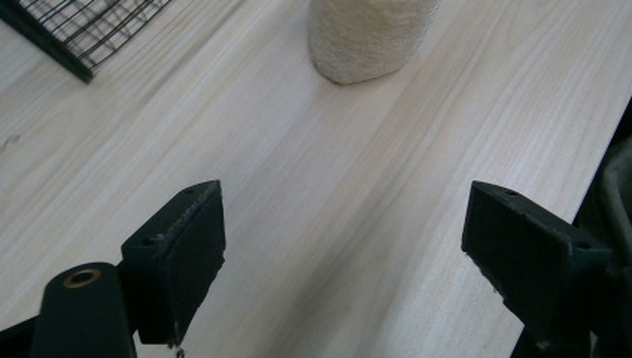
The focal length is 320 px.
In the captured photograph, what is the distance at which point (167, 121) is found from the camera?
0.575ft

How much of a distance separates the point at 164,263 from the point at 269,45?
0.512 ft

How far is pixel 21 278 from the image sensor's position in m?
0.15

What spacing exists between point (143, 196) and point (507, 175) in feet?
0.61

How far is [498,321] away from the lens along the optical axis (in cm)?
14.5

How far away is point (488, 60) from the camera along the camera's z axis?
185 millimetres

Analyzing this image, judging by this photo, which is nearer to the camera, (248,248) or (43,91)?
(248,248)

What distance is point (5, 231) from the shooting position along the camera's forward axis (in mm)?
160

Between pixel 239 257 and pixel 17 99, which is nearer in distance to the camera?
pixel 239 257

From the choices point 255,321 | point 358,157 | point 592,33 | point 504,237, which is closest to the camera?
point 504,237

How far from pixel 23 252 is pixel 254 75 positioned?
0.479 feet

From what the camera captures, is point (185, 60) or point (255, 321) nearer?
point (255, 321)

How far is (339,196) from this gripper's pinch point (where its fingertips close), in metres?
0.05

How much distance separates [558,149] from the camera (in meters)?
0.17

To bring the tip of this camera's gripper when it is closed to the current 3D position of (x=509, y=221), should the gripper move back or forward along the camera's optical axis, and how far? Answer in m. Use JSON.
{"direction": "back", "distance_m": 0.034}

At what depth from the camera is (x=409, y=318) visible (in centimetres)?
14.6

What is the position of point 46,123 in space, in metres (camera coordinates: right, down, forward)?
(-0.147, -0.031, 0.176)

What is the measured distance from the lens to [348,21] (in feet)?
0.46

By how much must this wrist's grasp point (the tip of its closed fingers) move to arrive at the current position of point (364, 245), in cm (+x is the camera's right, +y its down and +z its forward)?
(1.4, 2.4, 4.2)

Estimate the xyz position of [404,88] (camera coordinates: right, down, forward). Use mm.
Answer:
(49, -50, 180)

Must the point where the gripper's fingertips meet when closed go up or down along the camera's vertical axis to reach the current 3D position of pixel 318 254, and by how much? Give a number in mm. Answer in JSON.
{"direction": "down", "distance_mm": 28}

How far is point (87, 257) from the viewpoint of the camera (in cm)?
15.6

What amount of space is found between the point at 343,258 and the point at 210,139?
93mm

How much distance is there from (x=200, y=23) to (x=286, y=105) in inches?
3.05

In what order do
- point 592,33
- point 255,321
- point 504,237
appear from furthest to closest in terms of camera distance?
1. point 592,33
2. point 255,321
3. point 504,237

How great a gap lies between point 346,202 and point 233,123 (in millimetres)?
74

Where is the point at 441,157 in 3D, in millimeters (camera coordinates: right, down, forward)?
(65, -11, 168)
